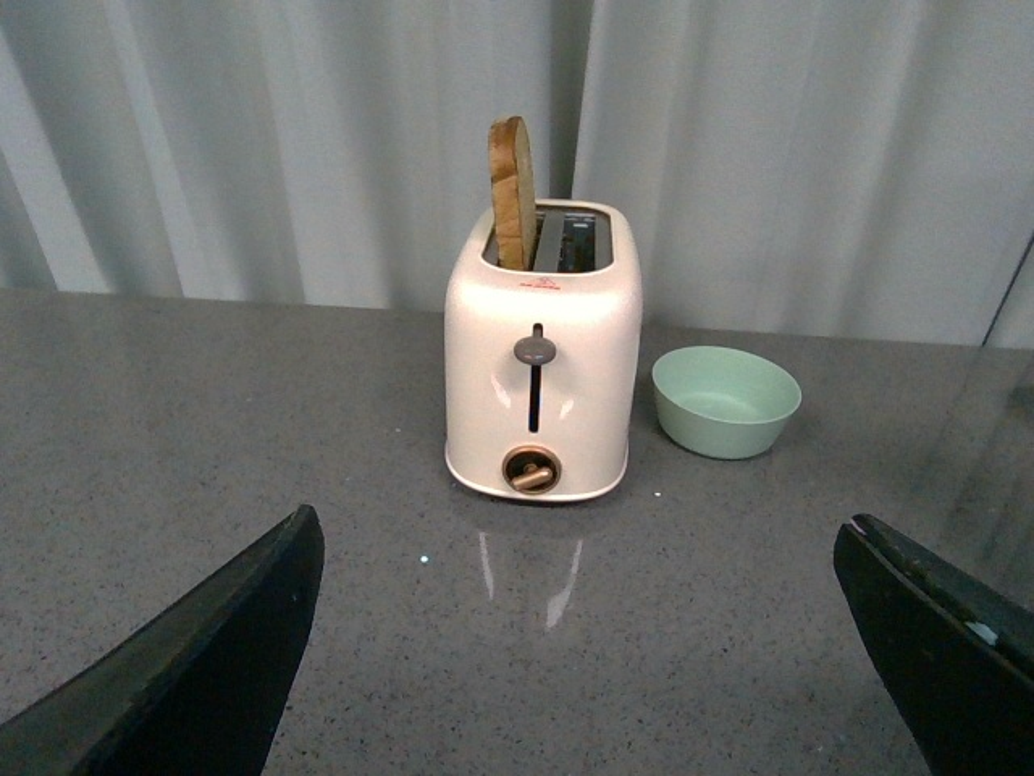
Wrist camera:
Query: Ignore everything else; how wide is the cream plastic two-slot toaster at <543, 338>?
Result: 4.7 in
